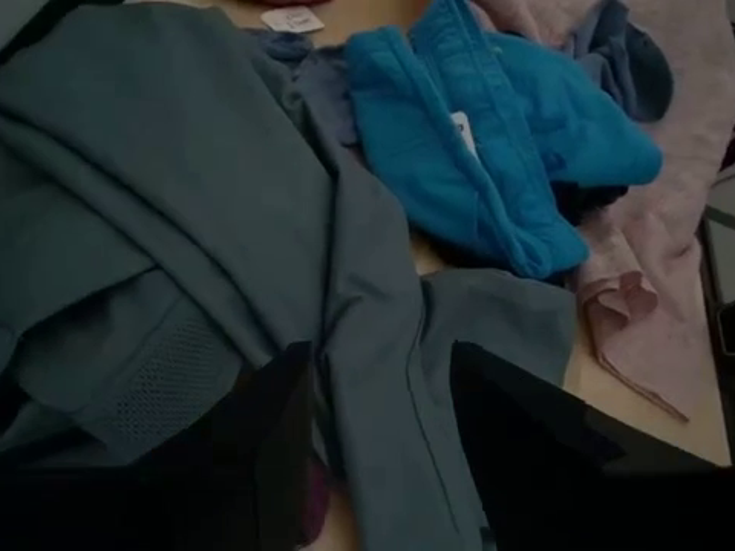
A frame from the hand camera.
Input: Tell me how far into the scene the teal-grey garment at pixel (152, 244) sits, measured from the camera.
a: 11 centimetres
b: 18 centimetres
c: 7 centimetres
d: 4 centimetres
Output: b: 18 centimetres
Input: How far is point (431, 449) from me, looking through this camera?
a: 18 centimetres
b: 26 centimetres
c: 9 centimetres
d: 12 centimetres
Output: b: 26 centimetres
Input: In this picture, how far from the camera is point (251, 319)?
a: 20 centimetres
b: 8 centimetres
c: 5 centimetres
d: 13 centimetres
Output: a: 20 centimetres
